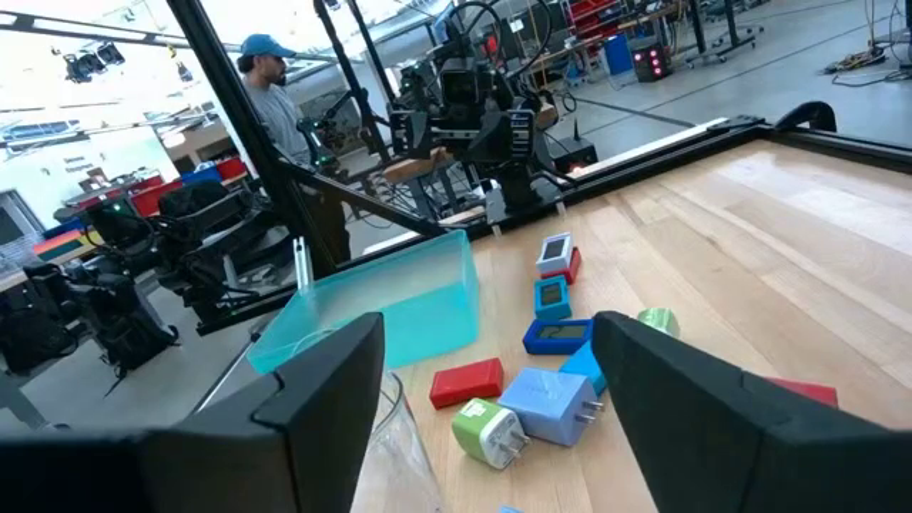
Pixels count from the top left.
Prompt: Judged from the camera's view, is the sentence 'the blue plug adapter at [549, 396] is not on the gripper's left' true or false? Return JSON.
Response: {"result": "true"}

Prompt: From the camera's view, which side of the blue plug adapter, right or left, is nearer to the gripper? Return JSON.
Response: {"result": "left"}

